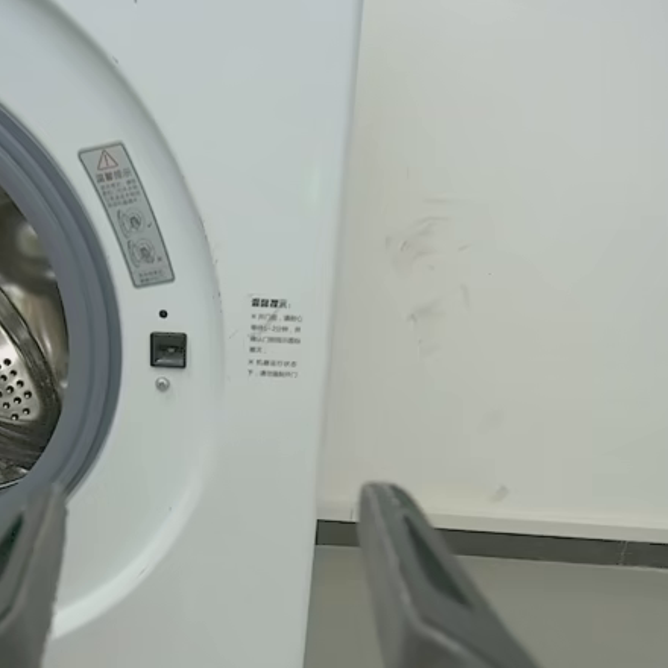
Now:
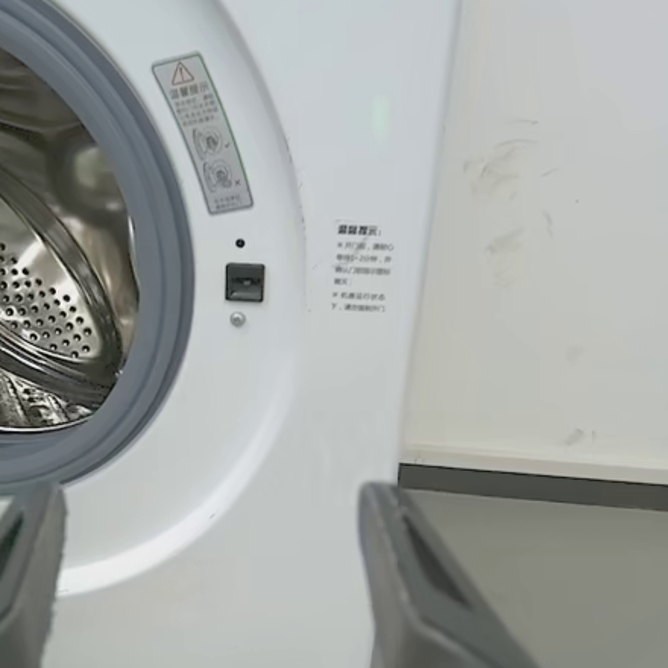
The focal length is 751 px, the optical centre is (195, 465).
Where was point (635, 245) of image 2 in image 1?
[544, 314]
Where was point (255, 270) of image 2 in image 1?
[178, 339]
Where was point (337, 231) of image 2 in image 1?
[251, 304]
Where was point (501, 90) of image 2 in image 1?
[416, 172]
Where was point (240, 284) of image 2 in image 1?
[164, 351]
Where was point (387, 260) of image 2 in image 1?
[297, 330]
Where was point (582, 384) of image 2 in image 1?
[503, 444]
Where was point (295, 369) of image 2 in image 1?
[217, 430]
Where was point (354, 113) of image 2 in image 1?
[263, 198]
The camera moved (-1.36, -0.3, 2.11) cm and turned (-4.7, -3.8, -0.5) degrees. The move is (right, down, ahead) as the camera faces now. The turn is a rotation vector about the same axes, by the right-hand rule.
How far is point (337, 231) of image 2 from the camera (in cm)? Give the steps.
In image 1: (251, 304)
Lens distortion: small
Corrected for the turn = (251, 304) rotated by (4.7, 3.8, 0.5) degrees = (305, 238)
Shift in x = 305 - 337 = -32 px
Pixels from centre = 305 - 195 = 110 px
Depth = (focal length · move right - pixels from centre · move ahead) / shift = (751 · (-1.36) - 110 · 2.11) / (-32) = (-1021.36 - 232.1) / (-32) = -1253.46 / (-32) = 39.2 cm
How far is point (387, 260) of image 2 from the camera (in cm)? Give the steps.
In image 1: (297, 330)
Lens distortion: small
Corrected for the turn = (297, 330) rotated by (4.7, 3.8, 0.5) degrees = (352, 264)
Shift in x = 352 - 387 = -35 px
Pixels from centre = 352 - 195 = 157 px
Depth = (focal length · move right - pixels from centre · move ahead) / shift = (751 · (-1.36) - 157 · 2.11) / (-35) = (-1021.36 - 331.27) / (-35) = -1352.63 / (-35) = 38.6 cm
